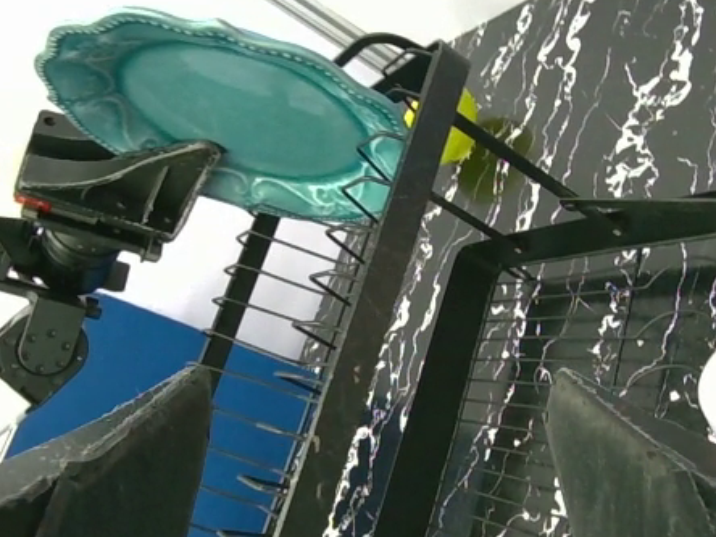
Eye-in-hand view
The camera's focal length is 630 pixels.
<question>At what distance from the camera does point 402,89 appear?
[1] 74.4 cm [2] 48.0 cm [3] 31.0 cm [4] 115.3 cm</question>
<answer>[3]</answer>
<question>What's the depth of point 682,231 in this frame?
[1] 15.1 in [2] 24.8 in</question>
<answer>[1]</answer>
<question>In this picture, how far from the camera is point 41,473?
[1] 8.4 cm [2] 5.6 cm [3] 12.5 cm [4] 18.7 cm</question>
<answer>[1]</answer>
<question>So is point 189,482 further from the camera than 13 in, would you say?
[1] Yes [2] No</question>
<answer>[2]</answer>
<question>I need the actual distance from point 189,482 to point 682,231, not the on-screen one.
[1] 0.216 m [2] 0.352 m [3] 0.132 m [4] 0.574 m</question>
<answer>[2]</answer>
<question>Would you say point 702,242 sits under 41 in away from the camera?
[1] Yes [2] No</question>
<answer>[1]</answer>
